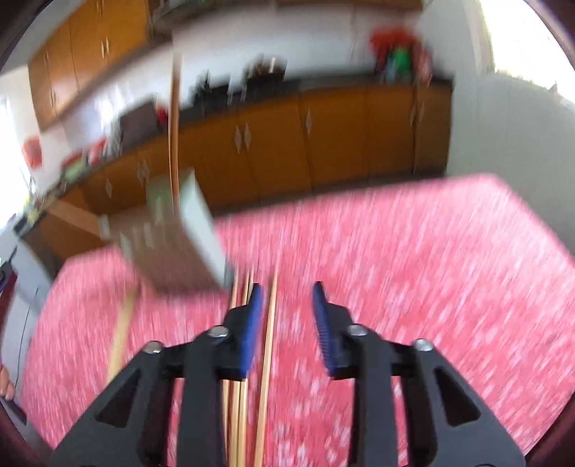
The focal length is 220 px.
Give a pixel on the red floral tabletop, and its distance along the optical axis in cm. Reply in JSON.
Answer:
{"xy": [413, 269], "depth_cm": 25.7}

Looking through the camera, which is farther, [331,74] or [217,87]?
[331,74]

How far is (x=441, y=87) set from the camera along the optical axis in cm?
103.8

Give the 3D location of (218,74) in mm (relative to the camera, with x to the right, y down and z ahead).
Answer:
(-569, -1310, 1426)

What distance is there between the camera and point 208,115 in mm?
1157

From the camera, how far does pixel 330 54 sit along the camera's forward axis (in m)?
1.371

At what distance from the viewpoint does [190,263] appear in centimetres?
24.7

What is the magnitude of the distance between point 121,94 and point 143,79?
289 millimetres

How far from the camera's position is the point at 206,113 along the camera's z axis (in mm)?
1153

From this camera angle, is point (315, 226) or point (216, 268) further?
point (315, 226)

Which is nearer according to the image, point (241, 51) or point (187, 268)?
point (187, 268)

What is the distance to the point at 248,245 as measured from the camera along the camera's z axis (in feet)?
1.158

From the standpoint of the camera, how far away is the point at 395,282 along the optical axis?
24.9 cm

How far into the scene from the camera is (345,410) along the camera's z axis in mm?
150

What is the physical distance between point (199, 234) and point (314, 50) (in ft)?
6.224

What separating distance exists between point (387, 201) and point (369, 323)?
24.5 cm

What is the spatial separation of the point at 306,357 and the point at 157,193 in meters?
0.261

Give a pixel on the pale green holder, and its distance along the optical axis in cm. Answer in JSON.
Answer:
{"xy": [179, 234], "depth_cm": 21.4}

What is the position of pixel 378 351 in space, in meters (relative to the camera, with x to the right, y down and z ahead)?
(0.032, 0.041, 0.065)
